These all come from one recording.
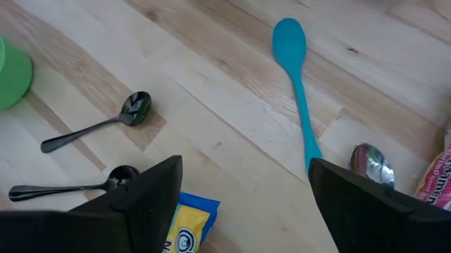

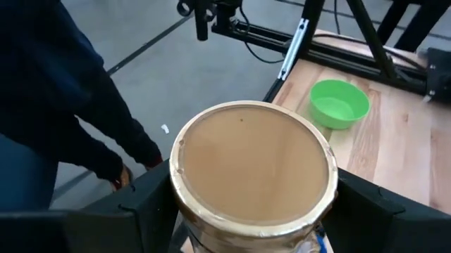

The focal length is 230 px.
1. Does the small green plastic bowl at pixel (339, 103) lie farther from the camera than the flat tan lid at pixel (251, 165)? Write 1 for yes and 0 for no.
1
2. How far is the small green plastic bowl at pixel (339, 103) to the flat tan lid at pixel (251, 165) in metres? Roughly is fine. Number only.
0.50
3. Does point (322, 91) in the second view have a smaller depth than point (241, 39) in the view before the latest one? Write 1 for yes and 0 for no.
0
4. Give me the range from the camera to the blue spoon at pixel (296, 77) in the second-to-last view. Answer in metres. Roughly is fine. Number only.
0.25
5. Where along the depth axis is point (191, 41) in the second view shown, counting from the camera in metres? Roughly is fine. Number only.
2.22
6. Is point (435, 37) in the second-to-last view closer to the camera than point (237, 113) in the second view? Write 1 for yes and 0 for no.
0
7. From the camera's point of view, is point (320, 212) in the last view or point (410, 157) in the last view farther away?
point (410, 157) in the last view
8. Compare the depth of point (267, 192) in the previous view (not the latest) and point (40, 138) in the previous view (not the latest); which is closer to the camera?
point (267, 192) in the previous view (not the latest)
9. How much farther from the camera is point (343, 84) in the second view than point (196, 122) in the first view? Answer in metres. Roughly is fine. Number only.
0.24
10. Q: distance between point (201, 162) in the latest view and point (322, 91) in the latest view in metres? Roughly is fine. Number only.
0.50
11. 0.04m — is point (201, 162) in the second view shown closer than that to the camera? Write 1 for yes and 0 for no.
0
